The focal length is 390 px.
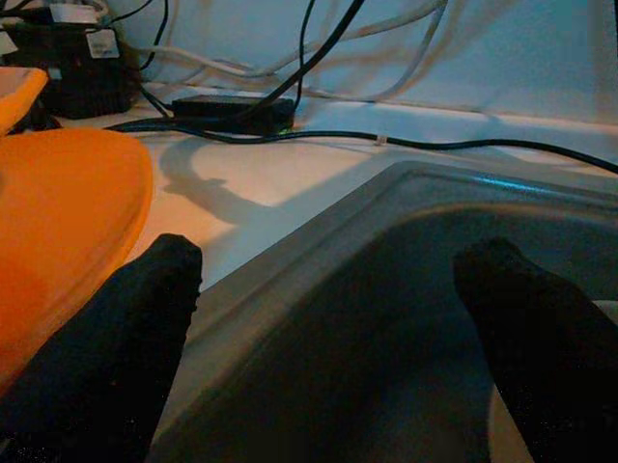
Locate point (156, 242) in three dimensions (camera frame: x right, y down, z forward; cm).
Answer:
(-3.6, 0.4, 9.3)

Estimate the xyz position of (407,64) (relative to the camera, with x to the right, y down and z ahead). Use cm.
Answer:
(9.1, -14.8, 36.0)

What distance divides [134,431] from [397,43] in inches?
14.59

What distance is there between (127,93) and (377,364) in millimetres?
479

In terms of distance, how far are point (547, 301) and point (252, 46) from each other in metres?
0.434

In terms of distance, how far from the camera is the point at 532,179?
0.956 ft

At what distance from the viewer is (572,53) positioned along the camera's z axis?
0.965 ft

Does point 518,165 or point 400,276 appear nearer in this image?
point 400,276

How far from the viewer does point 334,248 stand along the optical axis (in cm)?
20.1

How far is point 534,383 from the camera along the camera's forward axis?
0.073m

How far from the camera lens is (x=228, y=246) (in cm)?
20.0

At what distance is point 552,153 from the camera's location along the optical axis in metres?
0.313

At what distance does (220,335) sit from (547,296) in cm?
10.4

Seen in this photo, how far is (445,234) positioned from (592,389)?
7.79 inches

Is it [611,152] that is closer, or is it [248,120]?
[611,152]

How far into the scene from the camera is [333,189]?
27.5 centimetres

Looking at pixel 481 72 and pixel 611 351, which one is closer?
pixel 611 351

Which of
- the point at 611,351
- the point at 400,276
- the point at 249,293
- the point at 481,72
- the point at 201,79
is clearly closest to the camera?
the point at 611,351

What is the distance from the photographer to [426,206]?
256mm

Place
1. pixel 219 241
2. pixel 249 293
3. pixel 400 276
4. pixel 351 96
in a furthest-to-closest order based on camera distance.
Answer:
pixel 351 96 → pixel 400 276 → pixel 219 241 → pixel 249 293

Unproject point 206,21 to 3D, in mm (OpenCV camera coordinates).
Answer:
(-122, -239, 457)

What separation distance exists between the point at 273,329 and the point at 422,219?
0.136 metres

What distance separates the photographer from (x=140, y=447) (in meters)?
0.070
